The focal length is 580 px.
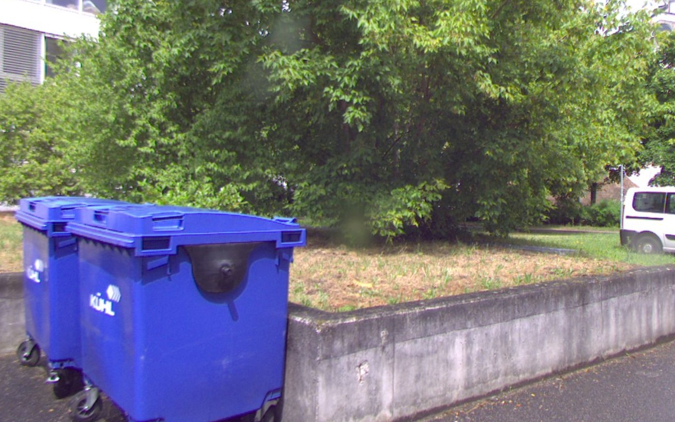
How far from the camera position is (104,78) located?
26.9ft

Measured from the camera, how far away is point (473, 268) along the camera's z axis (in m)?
5.46

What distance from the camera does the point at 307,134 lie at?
9.41 meters

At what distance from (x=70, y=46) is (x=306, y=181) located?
15.6ft

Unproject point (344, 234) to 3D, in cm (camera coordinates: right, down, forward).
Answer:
(12, 37, 940)

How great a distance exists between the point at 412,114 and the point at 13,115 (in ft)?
28.9

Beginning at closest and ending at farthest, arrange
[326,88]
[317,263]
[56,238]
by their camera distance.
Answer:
1. [56,238]
2. [317,263]
3. [326,88]

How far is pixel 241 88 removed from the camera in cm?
801

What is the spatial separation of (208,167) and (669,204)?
1288cm

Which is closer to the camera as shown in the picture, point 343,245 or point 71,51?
point 343,245

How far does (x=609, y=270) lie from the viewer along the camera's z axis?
18.6 feet

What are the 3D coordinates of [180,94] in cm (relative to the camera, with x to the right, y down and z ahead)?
(-226, -163, 838)

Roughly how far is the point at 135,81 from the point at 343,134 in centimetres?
321

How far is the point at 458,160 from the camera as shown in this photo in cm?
926

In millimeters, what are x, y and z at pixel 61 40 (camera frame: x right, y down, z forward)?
(-4412, -2642, 9353)

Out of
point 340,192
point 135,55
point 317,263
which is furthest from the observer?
point 135,55

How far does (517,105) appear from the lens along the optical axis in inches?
313

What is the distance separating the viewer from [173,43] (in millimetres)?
6666

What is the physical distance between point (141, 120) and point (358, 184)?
398cm

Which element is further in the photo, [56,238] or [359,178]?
[359,178]

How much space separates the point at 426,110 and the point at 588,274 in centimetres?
347

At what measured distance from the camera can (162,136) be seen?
828cm
